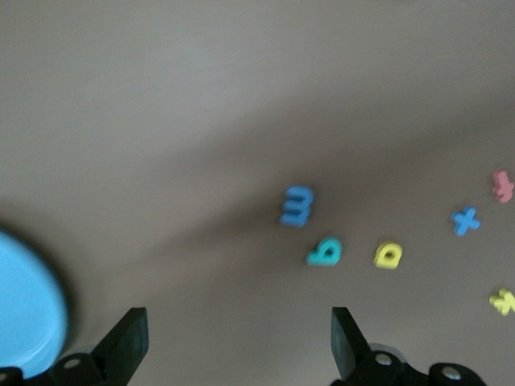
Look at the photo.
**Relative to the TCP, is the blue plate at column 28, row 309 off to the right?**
nope

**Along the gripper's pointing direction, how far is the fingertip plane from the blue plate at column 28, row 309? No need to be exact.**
14 centimetres

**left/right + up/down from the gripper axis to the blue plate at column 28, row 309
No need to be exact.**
22 centimetres to the left; 6 centimetres down

